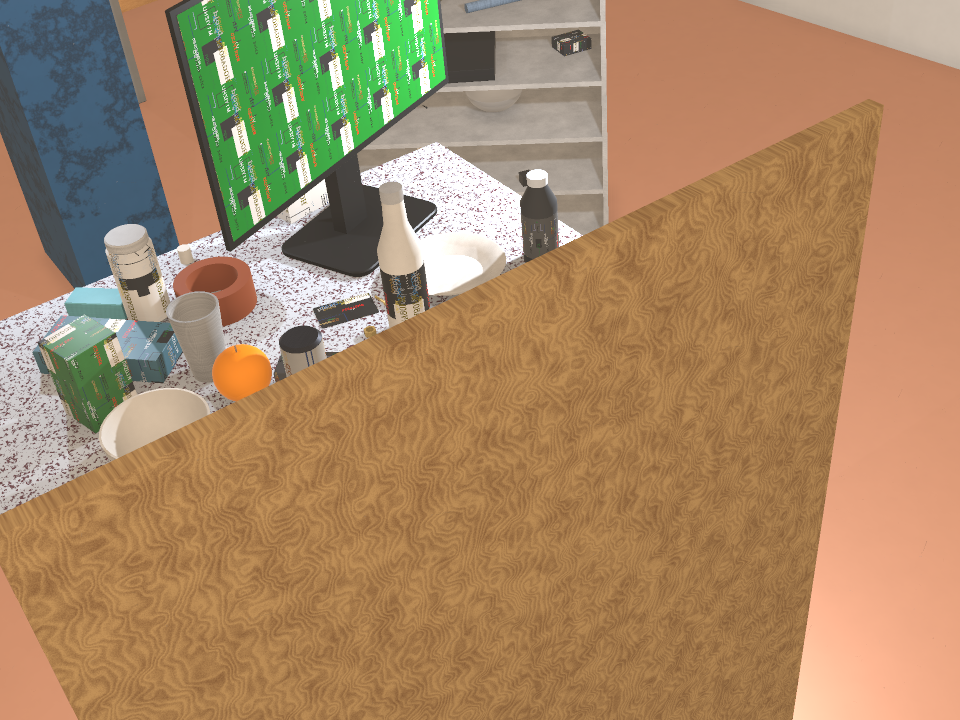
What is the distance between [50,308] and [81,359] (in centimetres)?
33.7

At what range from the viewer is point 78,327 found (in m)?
1.51

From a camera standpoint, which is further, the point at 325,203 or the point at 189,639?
the point at 325,203

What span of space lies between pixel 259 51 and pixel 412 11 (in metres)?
0.35

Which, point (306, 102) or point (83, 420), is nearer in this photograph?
point (83, 420)

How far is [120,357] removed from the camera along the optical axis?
151.6 cm

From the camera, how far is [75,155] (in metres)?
2.97

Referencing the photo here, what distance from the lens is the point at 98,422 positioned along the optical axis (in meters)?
1.53

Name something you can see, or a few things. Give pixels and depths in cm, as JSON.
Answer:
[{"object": "bottle", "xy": [400, 259], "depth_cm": 153.9}, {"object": "jar", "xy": [137, 273], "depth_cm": 164.4}]

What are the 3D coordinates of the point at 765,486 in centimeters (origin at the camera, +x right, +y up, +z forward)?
(35.9, -15.9, 148.0)

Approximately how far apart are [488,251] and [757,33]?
2910 mm

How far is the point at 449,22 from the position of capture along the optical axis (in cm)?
297.4

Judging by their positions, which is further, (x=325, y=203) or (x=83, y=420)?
(x=325, y=203)

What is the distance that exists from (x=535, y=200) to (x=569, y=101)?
5.526 ft

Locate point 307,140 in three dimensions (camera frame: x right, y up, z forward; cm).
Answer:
(-24.6, 31.2, 167.6)

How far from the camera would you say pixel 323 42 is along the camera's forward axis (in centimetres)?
164.5

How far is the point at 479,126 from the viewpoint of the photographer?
10.523ft

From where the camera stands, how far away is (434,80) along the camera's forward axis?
1913 mm
